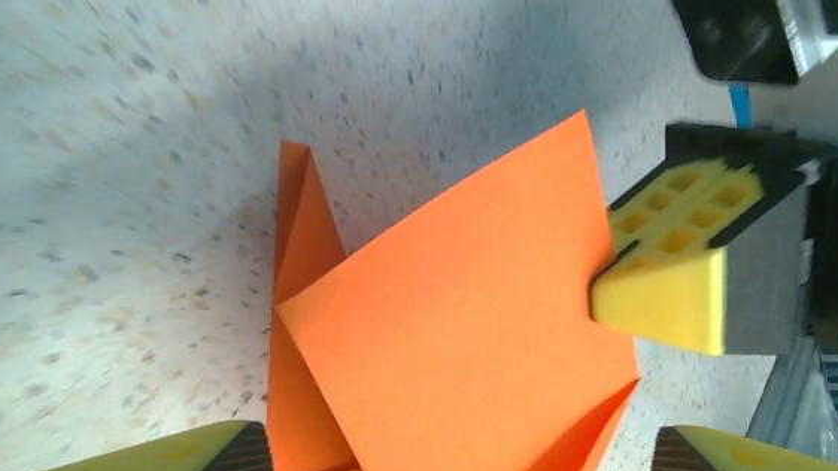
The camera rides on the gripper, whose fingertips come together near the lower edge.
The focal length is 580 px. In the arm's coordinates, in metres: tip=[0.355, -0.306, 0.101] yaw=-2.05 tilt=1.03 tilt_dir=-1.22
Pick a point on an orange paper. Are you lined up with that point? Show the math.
Orange paper: pixel (448, 388)
Spot straight below the gripper: (208, 414)
Error right in the picture ≈ 0.038 m
Error up in the picture ≈ 0.007 m
Picture right, in the arm's axes = (cos(yaw), sin(yaw)) = (cos(-2.05), sin(-2.05)) = (-0.461, -0.887)
Picture up, in the arm's axes = (-sin(yaw), cos(yaw)) = (0.887, -0.461)
Move = error right × picture right + error up × picture up = 0.038 × (-0.461, -0.887) + 0.007 × (0.887, -0.461) = (-0.011, -0.037) m
Target = tip + move = (0.355, -0.306) + (-0.011, -0.037) = (0.344, -0.343) m
Distance to move = √((-0.011)² + (-0.037)²) = 0.039 m
Lined up (within 0.02 m)? 0.039 ≥ 0.02, so no
